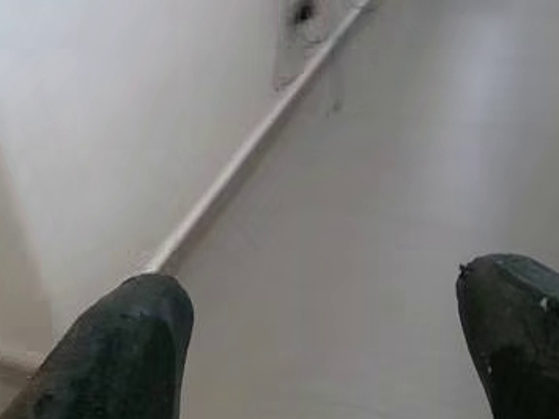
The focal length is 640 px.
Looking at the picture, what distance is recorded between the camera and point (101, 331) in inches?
3.04

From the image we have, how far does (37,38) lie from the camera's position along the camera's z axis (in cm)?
85.3

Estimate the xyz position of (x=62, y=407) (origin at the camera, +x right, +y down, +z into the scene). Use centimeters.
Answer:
(-2.2, 2.0, 6.5)

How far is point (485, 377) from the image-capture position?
0.09 metres

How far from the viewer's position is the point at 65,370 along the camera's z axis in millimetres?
71

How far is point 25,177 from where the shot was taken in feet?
2.88

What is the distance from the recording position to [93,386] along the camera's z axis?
68 mm

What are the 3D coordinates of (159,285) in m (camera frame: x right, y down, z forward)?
(-0.017, 0.011, 0.091)

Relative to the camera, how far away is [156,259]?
1.24 meters

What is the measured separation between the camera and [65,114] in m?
0.93

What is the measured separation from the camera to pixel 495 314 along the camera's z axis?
86 millimetres

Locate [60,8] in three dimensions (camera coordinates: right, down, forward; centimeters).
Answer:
(-30.0, -27.5, 88.0)
